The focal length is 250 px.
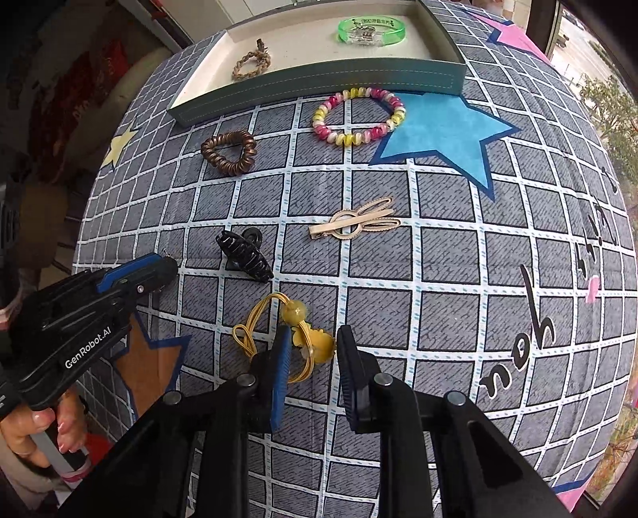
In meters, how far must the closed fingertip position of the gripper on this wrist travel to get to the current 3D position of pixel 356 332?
0.025

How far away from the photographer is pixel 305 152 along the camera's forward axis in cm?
16.4

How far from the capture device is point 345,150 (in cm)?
15.6

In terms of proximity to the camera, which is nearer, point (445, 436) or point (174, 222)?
point (445, 436)

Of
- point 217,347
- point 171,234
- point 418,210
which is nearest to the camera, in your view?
point 418,210

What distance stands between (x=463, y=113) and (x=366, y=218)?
0.414 feet

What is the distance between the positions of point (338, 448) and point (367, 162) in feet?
0.613

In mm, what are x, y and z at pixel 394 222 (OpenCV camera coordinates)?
(49, -30, 139)

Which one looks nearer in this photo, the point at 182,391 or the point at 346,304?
the point at 346,304

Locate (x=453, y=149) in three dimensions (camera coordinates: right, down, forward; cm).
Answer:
(9.8, -8.5, 13.4)

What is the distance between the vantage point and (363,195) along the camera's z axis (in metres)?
0.147

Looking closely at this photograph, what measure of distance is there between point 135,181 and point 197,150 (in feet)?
0.369

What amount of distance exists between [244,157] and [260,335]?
4.99 inches

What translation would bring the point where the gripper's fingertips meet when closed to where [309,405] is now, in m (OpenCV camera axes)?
(-0.003, 0.045, 0.006)

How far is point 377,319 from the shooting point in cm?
13.3

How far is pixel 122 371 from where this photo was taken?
0.189m

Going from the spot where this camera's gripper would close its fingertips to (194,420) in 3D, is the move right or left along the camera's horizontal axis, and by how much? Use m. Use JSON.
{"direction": "left", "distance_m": 0.037}

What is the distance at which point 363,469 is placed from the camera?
118 millimetres

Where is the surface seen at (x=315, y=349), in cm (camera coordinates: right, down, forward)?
(0.2, 4.0, 12.1)

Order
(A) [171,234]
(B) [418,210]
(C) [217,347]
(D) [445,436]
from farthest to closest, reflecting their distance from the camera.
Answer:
(A) [171,234]
(C) [217,347]
(B) [418,210]
(D) [445,436]

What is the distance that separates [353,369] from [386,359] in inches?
2.20

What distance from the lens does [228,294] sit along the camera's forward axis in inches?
6.37

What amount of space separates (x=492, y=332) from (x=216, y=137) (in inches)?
9.95

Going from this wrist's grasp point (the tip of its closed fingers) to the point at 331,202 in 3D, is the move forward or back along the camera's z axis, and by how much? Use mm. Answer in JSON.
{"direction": "forward", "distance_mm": 23}

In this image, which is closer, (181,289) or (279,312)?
(279,312)

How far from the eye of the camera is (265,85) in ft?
0.530

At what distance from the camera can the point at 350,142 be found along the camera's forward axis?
151mm
